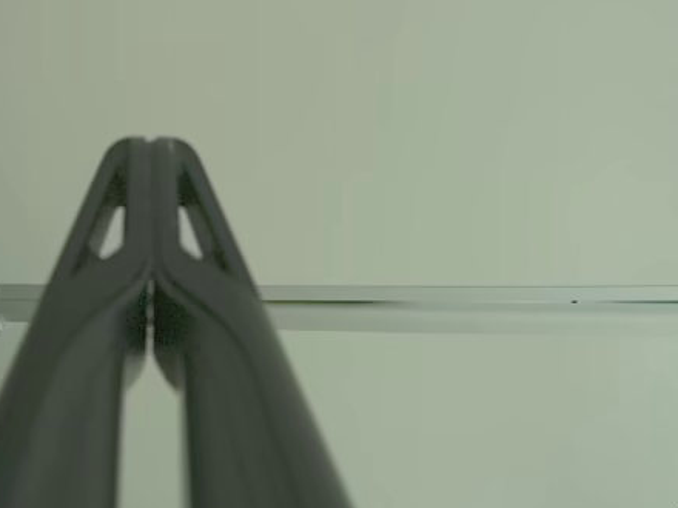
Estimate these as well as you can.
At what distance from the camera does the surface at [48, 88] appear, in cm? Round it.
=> Maybe 69 cm.
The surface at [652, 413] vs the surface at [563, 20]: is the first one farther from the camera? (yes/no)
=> yes
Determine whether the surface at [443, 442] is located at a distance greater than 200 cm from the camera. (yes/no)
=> no
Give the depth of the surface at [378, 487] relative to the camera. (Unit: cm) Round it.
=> The camera is 122 cm from the surface at [378, 487].
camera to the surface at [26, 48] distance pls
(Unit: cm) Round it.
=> It's about 65 cm away.
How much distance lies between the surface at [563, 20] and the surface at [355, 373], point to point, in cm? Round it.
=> Roughly 51 cm.
